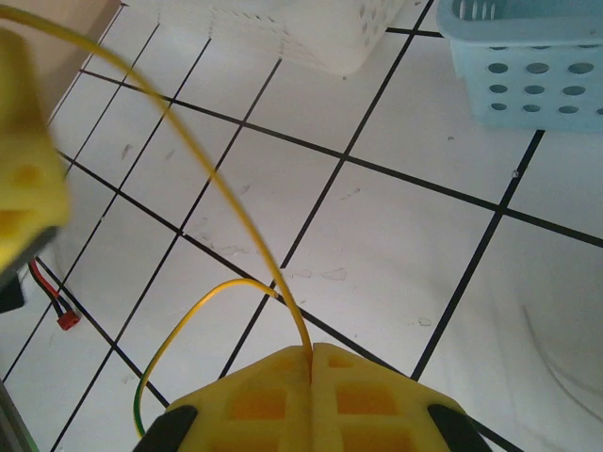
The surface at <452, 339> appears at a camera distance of 183 millimeters.
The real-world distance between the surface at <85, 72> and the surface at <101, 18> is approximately 91 millimeters.
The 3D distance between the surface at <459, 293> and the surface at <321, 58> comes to 168 millimeters.
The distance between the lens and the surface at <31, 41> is 477 millimeters.
